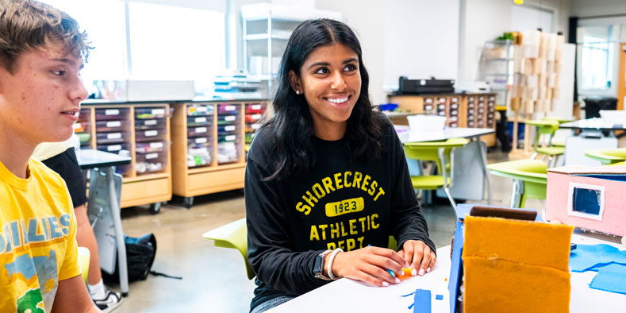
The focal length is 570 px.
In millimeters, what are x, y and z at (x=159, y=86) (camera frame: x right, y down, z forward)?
(-1350, -619, 5018)

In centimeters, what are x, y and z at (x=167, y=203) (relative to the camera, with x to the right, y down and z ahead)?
(-141, 45, 548)

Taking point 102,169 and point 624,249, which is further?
point 102,169

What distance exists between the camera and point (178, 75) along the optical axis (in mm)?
5967

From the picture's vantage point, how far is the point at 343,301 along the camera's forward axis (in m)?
1.12

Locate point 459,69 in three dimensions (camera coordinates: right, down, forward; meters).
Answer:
(2.54, -1.50, 9.81)

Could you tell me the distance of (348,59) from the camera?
65.2 inches

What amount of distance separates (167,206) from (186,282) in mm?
2151

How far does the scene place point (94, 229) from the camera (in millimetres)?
3186

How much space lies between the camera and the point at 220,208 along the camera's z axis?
526cm

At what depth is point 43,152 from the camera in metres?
2.43

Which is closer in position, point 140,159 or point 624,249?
point 624,249

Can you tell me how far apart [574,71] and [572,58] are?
55 centimetres

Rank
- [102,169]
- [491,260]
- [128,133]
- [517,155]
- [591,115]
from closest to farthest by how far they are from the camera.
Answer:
[491,260] → [102,169] → [128,133] → [517,155] → [591,115]

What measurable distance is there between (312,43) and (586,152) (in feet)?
8.00

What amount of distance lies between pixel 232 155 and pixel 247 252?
4.22m

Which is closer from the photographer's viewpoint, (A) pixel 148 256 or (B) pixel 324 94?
(B) pixel 324 94

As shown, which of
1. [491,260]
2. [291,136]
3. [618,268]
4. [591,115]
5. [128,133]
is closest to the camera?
[491,260]

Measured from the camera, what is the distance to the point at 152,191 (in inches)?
199

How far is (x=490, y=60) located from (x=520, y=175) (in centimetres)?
768

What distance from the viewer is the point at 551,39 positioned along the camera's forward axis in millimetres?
9782

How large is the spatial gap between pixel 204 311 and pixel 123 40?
350cm

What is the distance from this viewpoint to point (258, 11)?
598cm
